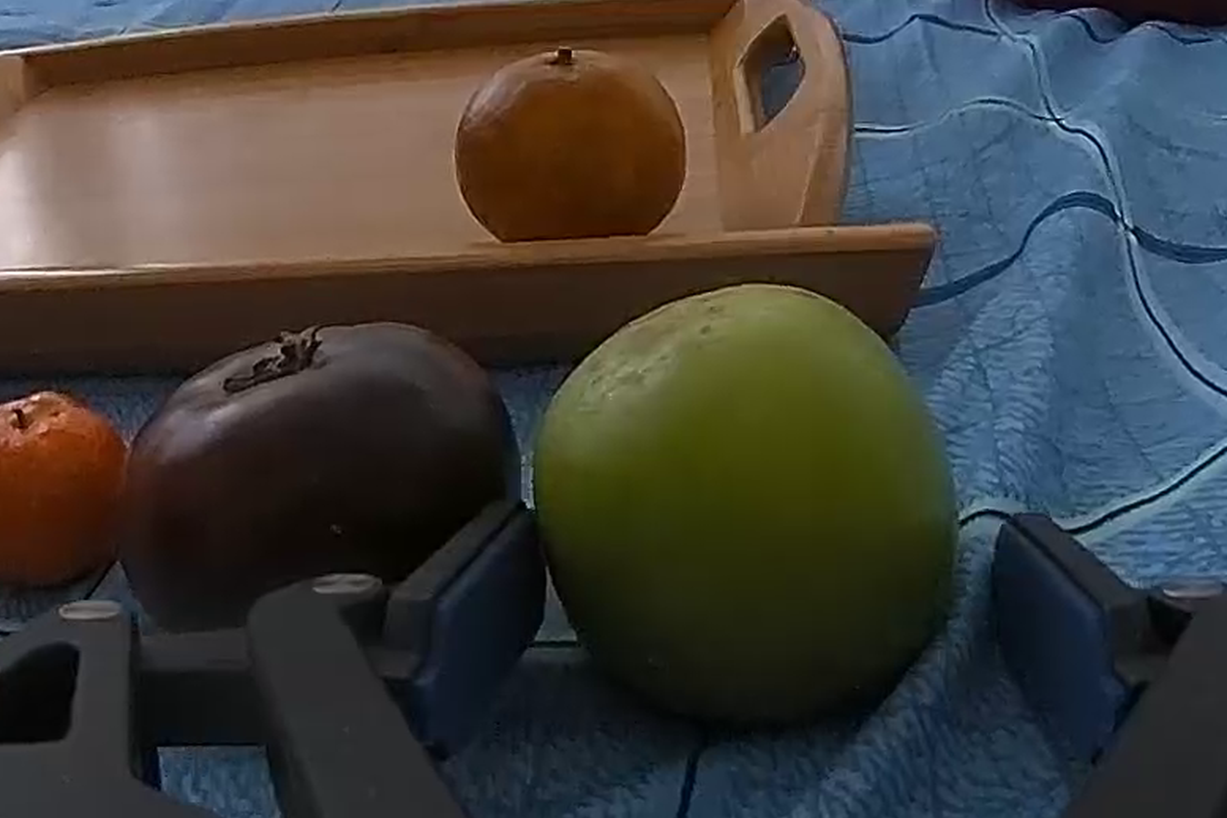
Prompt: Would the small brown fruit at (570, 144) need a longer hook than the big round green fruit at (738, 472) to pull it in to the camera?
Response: yes

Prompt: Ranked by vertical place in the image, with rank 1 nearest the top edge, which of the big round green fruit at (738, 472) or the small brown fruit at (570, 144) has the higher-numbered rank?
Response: the big round green fruit

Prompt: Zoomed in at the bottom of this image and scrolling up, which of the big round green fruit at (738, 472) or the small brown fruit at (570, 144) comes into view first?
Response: the big round green fruit

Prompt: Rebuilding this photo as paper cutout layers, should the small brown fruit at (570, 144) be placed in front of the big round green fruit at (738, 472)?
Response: no

